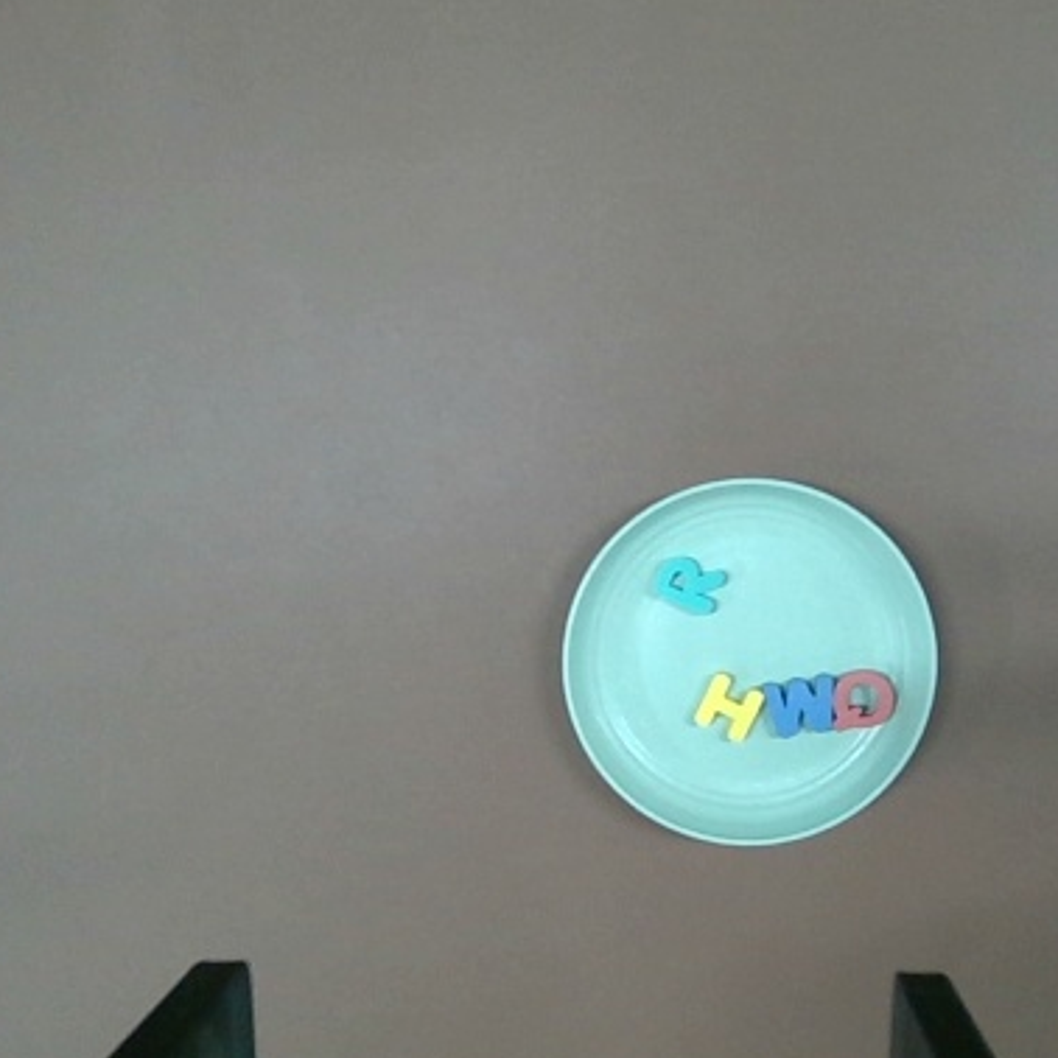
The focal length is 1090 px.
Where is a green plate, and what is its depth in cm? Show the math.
Position in the image: (762, 583)
Edges: (563, 661), (936, 661)
Apparent size = 936 - 563 = 373 px
Actual size ≈ 20.0 cm
Distance from the camera = focal length · actual size / apparent size = 1090 · 20.0 / 373 = 58.4 cm
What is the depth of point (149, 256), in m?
0.594
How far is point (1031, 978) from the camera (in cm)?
62.2
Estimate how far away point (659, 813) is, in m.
0.600
